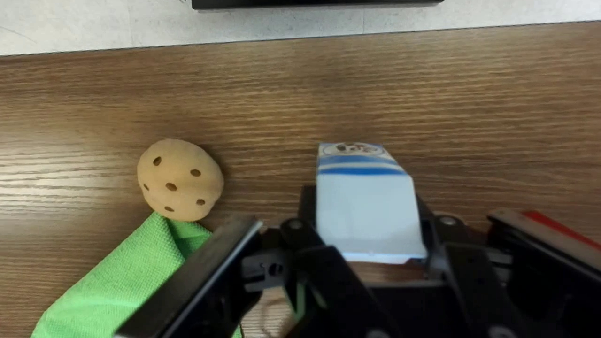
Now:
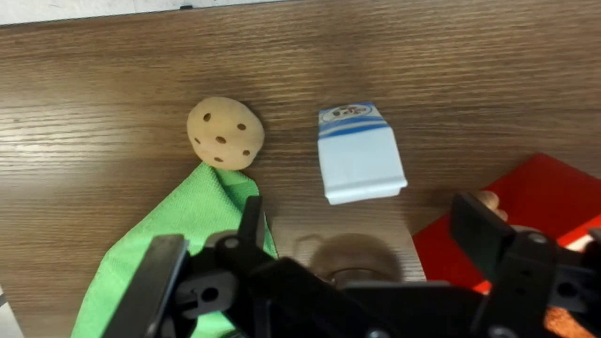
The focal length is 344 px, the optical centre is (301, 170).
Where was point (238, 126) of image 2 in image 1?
[192, 171]
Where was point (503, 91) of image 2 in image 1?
[486, 141]
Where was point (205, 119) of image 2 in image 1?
[155, 163]
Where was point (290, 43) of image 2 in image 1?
[254, 85]
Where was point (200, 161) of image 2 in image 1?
[152, 210]
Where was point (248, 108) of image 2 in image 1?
[206, 152]
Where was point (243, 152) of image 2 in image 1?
[197, 201]
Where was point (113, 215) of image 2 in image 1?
[55, 268]
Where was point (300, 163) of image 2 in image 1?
[265, 214]
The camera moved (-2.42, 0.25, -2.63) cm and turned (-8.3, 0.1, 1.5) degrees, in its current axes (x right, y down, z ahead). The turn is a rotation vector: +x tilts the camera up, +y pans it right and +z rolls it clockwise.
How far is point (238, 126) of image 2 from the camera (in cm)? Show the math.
In image 1: (192, 171)
Lens distortion: small
Without the rotation = (192, 171) rotated by (8.3, -0.1, -1.5) degrees = (190, 124)
Parallax in x = 190 - 238 = -48 px
Pixels from centre = 190 - 301 = -111 px
Depth = (focal length * move right - pixels from centre * move ahead) / parallax = (344 * (-2.42) - (-111) * (-2.63)) / (-48) = (-832.48 - 291.93) / (-48) = -1124.41 / (-48) = 23.4 cm
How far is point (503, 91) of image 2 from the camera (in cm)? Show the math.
In image 1: (486, 141)
Lens distortion: small
Without the rotation = (486, 141) rotated by (8.3, -0.1, -1.5) degrees = (488, 85)
Parallax in x = 488 - 503 = -15 px
Pixels from centre = 488 - 301 = 187 px
Depth = (focal length * move right - pixels from centre * move ahead) / parallax = (344 * (-2.42) - 187 * (-2.63)) / (-15) = (-832.48 - (-491.81)) / (-15) = -340.67 / (-15) = 22.7 cm
